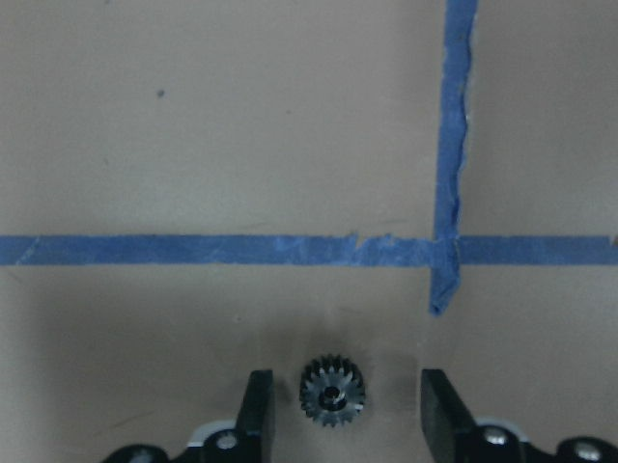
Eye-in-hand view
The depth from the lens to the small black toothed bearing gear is 6 inches.
